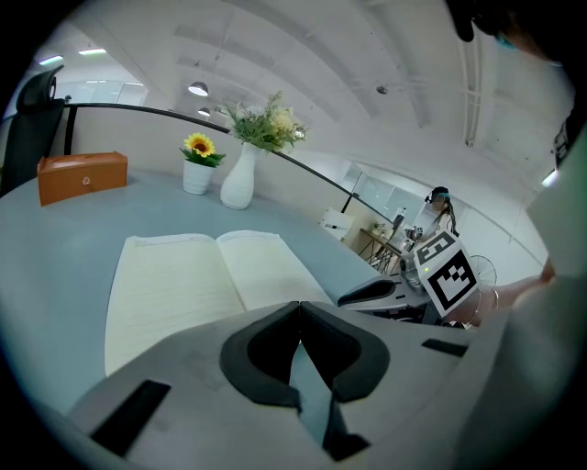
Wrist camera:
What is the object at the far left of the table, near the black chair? It is a brown-orange box with a small round clasp on its front.
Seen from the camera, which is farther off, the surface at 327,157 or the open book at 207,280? the surface at 327,157
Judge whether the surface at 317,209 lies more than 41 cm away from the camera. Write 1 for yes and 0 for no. 1
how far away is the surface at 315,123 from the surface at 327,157 ~135.7 cm
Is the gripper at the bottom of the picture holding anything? No, its black fingers are closed together with nothing visible between them.
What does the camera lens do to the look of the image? Wide fisheye distortion with dark corners.
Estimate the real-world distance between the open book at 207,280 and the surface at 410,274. ~26.5 cm
